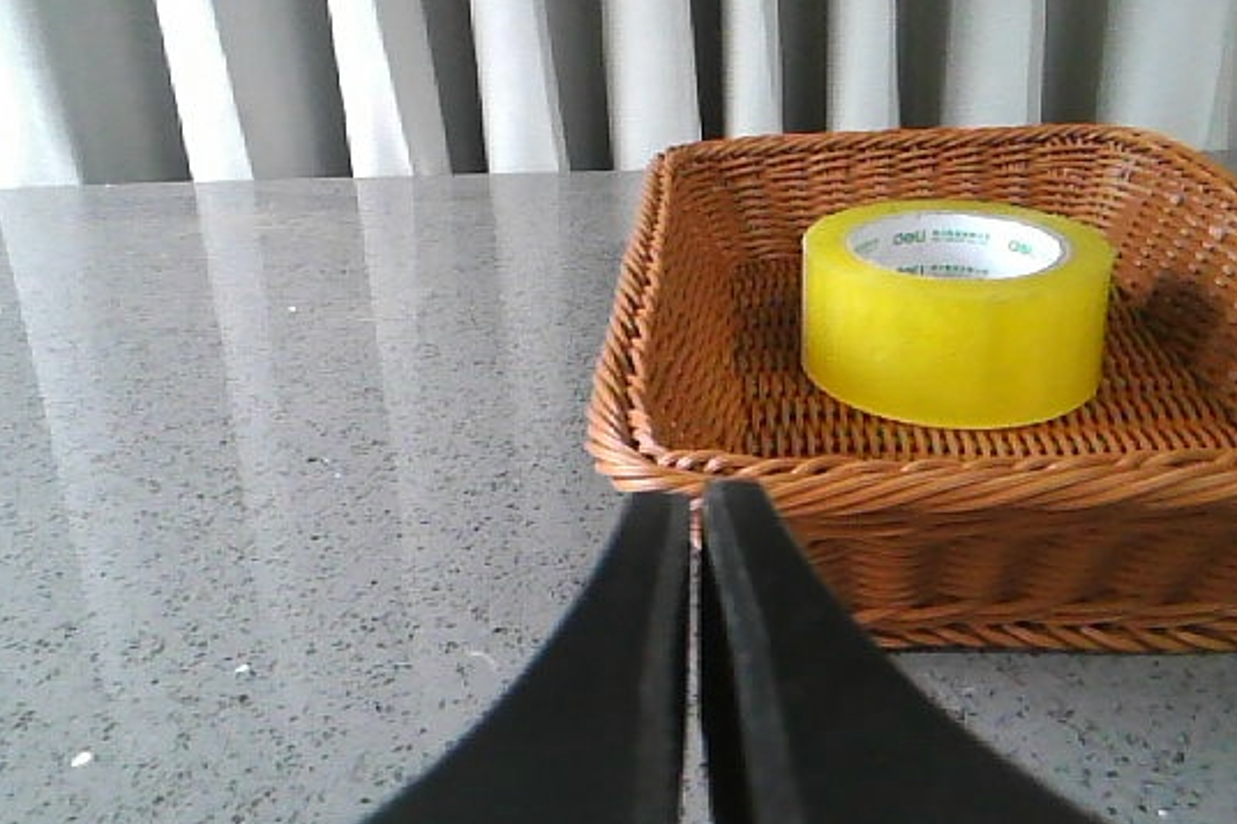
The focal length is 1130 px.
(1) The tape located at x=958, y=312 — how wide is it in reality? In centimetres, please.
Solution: Around 10.8 centimetres.
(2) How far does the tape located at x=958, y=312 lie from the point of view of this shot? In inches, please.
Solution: Around 14.8 inches.
